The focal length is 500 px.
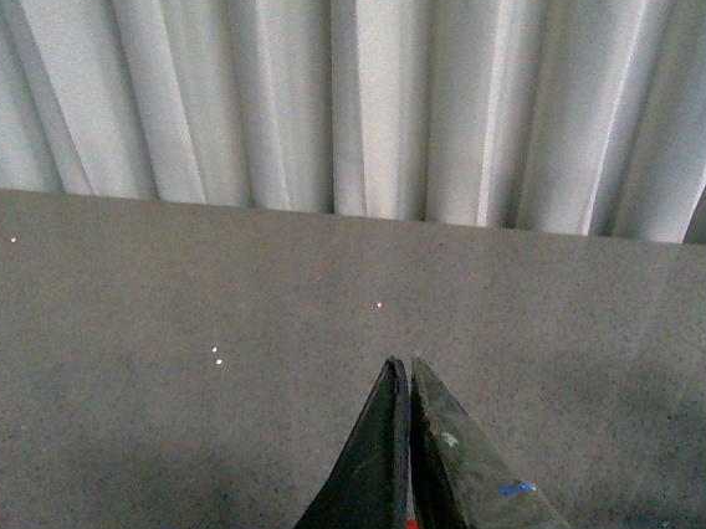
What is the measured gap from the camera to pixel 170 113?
2.210ft

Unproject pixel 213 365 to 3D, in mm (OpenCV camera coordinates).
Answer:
(-129, 93, 458)

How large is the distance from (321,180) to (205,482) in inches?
18.28

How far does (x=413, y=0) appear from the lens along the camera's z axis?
566mm

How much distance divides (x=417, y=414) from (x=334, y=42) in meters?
0.582

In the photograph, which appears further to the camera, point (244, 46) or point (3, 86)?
point (3, 86)

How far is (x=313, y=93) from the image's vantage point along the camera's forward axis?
64.6 cm

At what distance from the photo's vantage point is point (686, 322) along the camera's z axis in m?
0.508

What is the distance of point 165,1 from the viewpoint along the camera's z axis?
59.2cm

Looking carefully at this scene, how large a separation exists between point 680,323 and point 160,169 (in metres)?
0.694

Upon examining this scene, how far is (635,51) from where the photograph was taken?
0.556 m

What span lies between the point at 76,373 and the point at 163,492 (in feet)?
0.557

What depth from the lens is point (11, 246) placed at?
2.194 feet

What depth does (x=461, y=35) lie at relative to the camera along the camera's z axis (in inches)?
22.10

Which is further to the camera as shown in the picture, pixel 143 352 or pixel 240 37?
pixel 240 37

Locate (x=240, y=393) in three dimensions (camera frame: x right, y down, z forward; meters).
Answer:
(-0.097, 0.111, 0.427)

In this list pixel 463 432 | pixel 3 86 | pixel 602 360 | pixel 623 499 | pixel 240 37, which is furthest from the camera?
pixel 3 86

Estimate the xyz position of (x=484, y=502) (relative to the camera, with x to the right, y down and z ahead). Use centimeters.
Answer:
(1.7, 3.0, 6.2)

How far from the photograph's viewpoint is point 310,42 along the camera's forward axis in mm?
610

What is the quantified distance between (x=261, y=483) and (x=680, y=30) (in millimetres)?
624

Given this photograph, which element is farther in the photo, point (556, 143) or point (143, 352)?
point (556, 143)

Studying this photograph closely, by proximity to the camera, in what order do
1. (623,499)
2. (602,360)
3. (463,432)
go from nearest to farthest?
(463,432)
(623,499)
(602,360)

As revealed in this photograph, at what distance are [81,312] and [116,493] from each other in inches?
9.95
